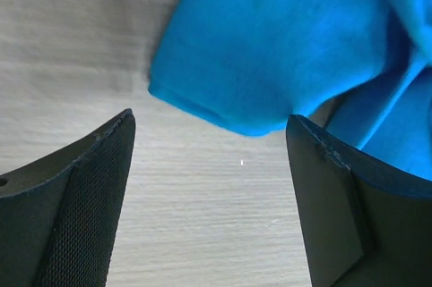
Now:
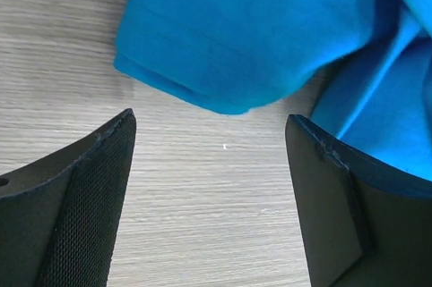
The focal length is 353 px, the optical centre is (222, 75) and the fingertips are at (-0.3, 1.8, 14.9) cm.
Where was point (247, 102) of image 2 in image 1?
[269, 126]
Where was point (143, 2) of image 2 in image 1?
[179, 36]
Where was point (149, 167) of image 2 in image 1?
[171, 181]
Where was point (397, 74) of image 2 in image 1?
[406, 101]
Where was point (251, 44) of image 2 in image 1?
[274, 74]
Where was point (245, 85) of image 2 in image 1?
[267, 110]
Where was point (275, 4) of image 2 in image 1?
[297, 39]
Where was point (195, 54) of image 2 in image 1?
[224, 83]
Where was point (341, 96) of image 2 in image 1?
[353, 118]
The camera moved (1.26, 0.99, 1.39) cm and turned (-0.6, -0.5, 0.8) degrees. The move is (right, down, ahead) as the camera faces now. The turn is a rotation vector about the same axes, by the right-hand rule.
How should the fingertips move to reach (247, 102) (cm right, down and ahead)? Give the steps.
Same point in image 1: (269, 126)
Lens distortion: small
Corrected for the turn = (269, 126) rotated by (0.6, 0.5, -0.8) degrees = (273, 122)
Disparity in x = 273 - 247 = 26 px
Pixels from centre = 273 - 222 = 51 px
Depth = (focal length * move right - pixels from centre * move ahead) / disparity = (353 * 1.26 - 51 * 1.39) / 26 = (444.78 - 70.89) / 26 = 373.89 / 26 = 14.4 cm
Right of the camera = (x - centre x) * depth / focal length = (247 - 222) * 14.4 / 353 = 1.0 cm
Down from the camera = (y - centre y) * depth / focal length = (102 - 75) * 14.4 / 353 = 1.1 cm
Offset = (right, down, depth) - fingertips = (1.0, 1.1, 14.4) - (-0.3, 1.8, 14.9) = (1.3, -0.7, -0.5) cm
Between the fingers? yes
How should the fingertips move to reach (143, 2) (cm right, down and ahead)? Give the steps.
Same point in image 1: (179, 36)
Lens distortion: small
Corrected for the turn = (179, 36) rotated by (0.6, 0.5, -0.8) degrees = (182, 33)
Disparity in x = 182 - 143 = 39 px
Pixels from centre = 182 - 222 = -40 px
Depth = (focal length * move right - pixels from centre * move ahead) / disparity = (353 * 1.26 - (-40) * 1.39) / 39 = (444.78 - (-55.6)) / 39 = 500.38 / 39 = 12.8 cm
Right of the camera = (x - centre x) * depth / focal length = (143 - 222) * 12.8 / 353 = -2.9 cm
Down from the camera = (y - centre y) * depth / focal length = (2 - 75) * 12.8 / 353 = -2.6 cm
Offset = (right, down, depth) - fingertips = (-2.9, -2.6, 12.8) - (-0.3, 1.8, 14.9) = (-2.6, -4.4, -2.1) cm
Between the fingers? no
